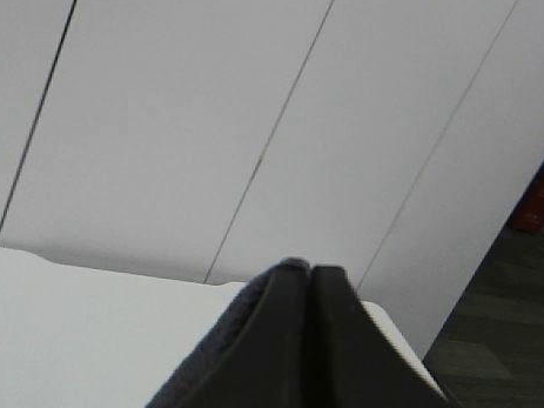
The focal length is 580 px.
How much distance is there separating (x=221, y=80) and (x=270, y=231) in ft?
1.201

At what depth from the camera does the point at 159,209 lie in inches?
44.43

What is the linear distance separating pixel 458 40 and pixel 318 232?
512 mm

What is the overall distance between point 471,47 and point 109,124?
0.754 m

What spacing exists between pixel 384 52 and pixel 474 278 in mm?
2980

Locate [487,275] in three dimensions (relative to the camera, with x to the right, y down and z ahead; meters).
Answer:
(1.441, 0.479, 3.880)

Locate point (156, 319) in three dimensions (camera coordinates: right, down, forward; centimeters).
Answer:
(-19.9, 19.9, 104.7)

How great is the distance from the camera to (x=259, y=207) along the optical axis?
3.960 feet

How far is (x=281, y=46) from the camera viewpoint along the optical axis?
1.037m

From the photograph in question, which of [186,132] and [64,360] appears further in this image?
[186,132]

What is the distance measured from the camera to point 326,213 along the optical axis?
128.5cm

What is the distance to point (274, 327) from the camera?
3.67 inches

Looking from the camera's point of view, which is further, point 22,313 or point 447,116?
point 447,116

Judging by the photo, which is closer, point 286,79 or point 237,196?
point 286,79

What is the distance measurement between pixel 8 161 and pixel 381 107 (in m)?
0.703

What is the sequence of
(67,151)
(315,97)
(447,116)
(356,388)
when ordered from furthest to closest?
(447,116) → (315,97) → (67,151) → (356,388)

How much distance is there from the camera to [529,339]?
3.281 metres

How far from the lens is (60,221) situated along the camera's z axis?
106.9 centimetres

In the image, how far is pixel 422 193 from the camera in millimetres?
1374

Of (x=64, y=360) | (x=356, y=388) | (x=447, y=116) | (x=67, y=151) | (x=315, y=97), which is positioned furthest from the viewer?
(x=447, y=116)

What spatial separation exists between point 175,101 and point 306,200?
0.371m

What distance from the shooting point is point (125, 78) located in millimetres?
970

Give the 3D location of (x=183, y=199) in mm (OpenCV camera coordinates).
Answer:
(-170, -10, 1136)
